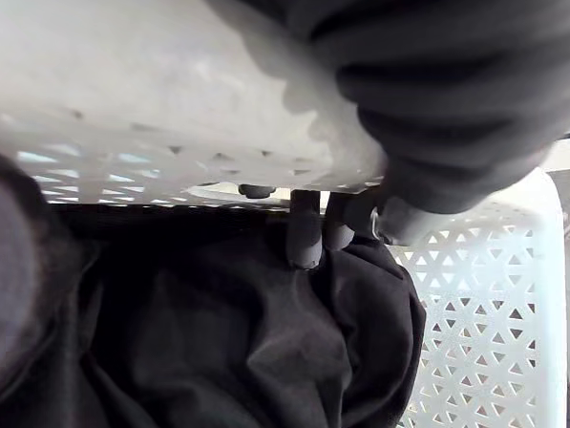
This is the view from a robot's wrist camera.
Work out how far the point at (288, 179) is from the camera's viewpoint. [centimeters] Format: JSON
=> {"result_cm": 9}
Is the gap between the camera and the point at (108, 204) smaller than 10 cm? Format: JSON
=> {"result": false}
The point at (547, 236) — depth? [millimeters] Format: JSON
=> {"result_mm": 148}
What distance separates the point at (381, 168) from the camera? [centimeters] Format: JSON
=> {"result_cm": 8}
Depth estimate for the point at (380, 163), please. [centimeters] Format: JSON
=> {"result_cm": 8}
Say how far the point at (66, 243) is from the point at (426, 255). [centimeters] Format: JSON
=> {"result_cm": 20}
